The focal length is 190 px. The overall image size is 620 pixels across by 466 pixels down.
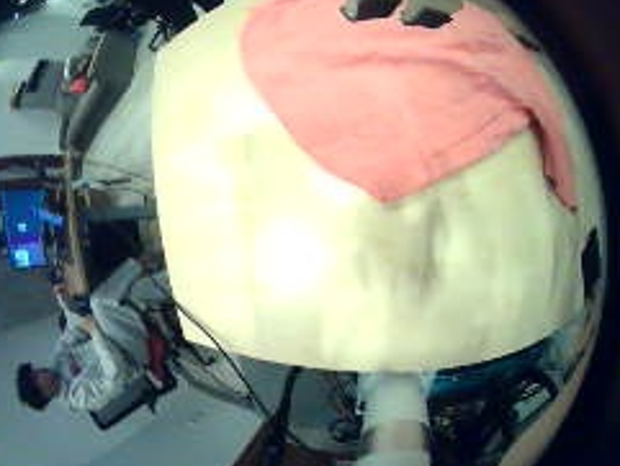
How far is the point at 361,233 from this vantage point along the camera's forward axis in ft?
0.78

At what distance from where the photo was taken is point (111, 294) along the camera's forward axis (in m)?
0.58

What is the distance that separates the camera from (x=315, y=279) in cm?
25.4

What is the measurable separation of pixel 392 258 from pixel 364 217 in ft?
0.20

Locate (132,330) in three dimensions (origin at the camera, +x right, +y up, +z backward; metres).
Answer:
(-0.900, -0.512, -0.642)

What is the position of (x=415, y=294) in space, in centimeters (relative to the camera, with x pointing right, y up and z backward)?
(13.4, -7.3, -22.5)

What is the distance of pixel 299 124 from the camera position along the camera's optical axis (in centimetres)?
23.4

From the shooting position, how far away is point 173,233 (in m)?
0.31

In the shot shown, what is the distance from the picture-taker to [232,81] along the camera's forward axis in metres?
0.26

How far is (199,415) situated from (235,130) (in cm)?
198.0

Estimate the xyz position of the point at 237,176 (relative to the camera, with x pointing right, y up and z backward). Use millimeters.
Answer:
(-104, 87, -269)

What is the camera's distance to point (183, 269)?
31.4 cm

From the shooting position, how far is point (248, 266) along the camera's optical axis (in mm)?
277

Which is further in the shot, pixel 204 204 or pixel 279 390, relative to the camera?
pixel 279 390

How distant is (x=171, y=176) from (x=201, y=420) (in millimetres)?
1841

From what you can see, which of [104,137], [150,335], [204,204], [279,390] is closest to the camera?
[204,204]

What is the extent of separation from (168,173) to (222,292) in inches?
10.19

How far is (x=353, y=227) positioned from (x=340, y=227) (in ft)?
0.05

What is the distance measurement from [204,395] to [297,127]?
83.55 inches

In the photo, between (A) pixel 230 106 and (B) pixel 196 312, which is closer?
(A) pixel 230 106

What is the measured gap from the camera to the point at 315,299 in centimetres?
25.6

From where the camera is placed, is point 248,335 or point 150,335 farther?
point 150,335

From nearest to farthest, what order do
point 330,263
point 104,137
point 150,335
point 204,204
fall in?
1. point 330,263
2. point 204,204
3. point 150,335
4. point 104,137
